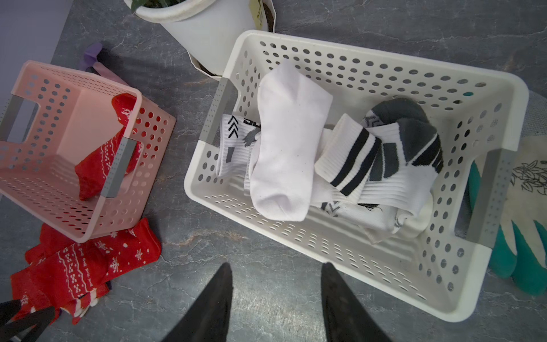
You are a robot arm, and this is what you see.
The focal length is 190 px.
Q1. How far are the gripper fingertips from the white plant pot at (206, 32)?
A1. 0.254 meters

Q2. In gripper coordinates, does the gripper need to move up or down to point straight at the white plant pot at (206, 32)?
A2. up

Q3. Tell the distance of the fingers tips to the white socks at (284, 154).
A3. 0.138 meters

